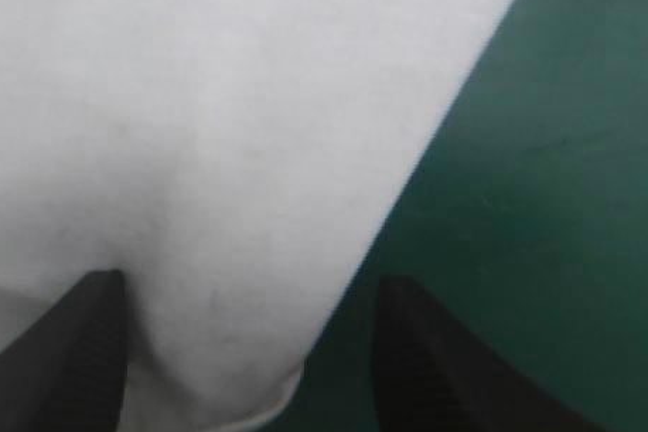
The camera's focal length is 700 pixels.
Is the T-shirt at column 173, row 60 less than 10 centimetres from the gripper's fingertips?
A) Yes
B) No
A
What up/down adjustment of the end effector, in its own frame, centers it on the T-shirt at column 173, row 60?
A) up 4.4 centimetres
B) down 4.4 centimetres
A
